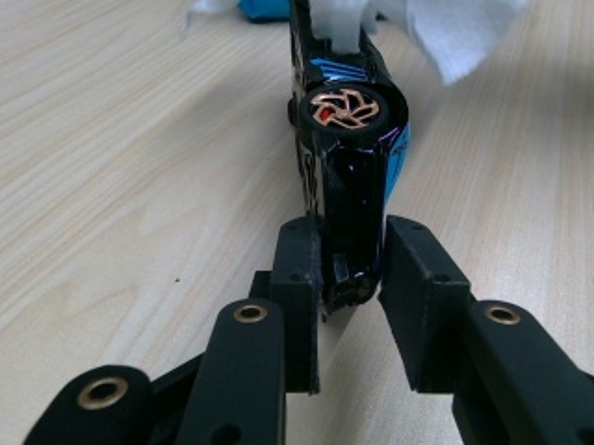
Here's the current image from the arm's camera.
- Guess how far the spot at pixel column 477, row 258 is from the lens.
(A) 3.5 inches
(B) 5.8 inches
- B
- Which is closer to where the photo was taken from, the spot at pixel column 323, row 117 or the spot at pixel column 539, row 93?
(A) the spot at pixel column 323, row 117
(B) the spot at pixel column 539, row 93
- A
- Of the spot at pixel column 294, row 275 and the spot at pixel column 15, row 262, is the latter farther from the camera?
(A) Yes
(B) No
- A
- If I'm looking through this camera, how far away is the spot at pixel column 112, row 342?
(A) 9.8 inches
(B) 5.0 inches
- B
